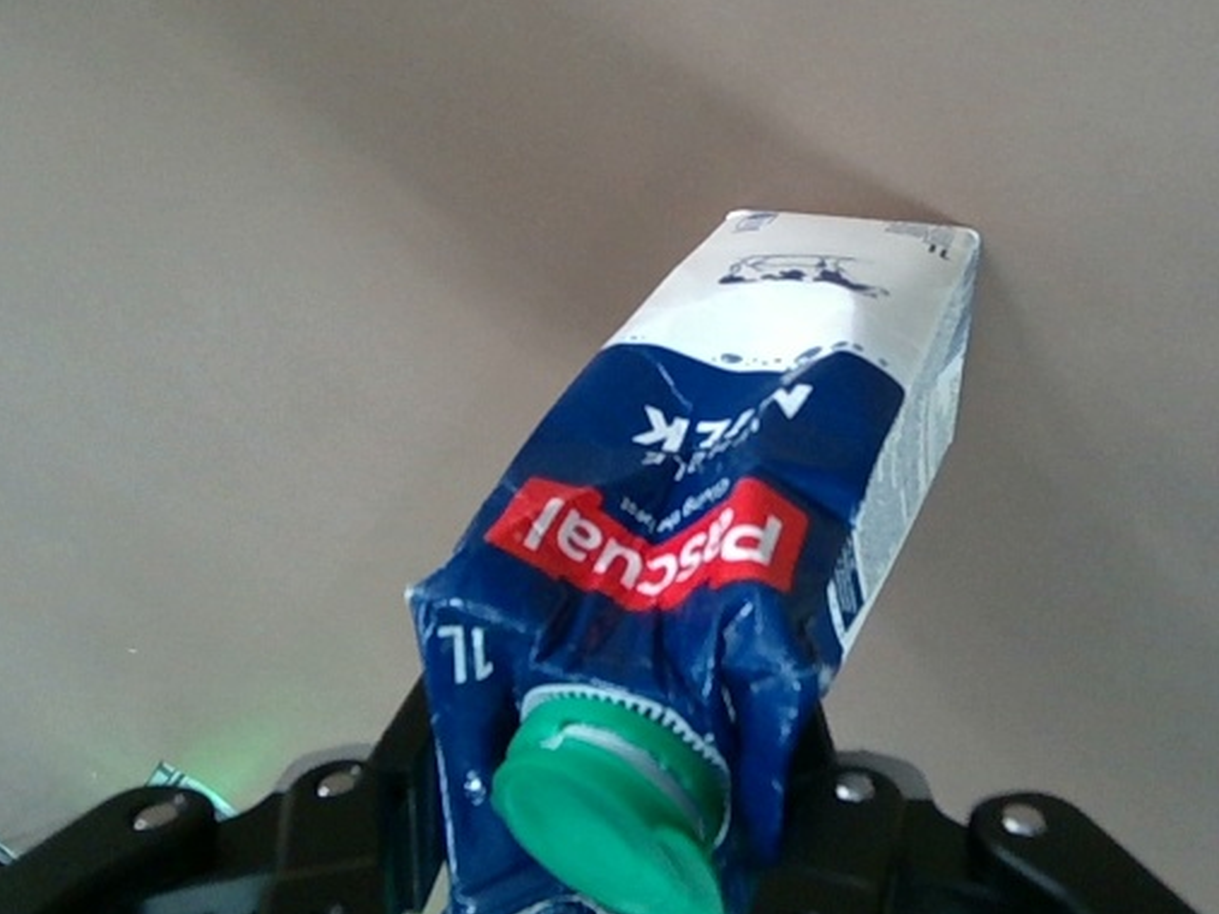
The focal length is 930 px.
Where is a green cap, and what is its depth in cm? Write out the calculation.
Position in the image: (604, 792)
Edge pixels: (507, 748), (711, 856)
Size in the image = √((711 − 507)² + (856 − 748)²) = 231 px
Physical size ≈ 3.0 cm
Depth = focal length × physical size / size in the image = 930 × 3.0 / 231 = 12.1 cm
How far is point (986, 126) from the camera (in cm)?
24.7
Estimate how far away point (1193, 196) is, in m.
0.238
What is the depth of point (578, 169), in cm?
29.3
